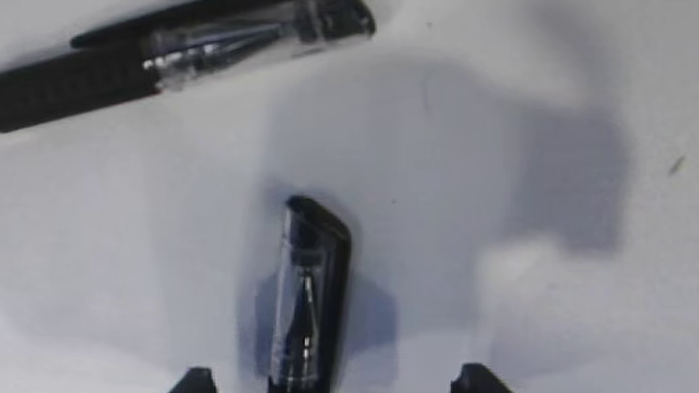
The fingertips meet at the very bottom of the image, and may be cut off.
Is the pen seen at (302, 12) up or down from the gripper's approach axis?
up
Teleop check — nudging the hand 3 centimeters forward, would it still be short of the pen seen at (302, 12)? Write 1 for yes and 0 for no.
0
